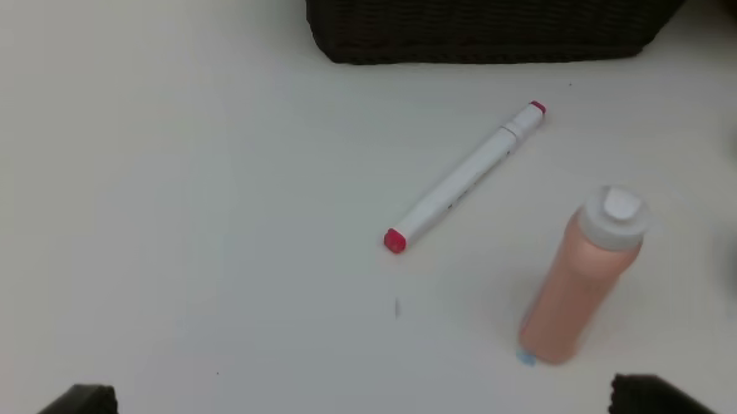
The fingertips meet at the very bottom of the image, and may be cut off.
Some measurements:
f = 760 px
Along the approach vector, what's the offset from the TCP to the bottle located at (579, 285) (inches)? 8.2 in
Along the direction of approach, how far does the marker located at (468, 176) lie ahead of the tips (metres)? 0.334 m
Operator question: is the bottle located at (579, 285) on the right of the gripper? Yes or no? Yes
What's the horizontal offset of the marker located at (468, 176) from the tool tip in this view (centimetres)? Right 7.6 cm
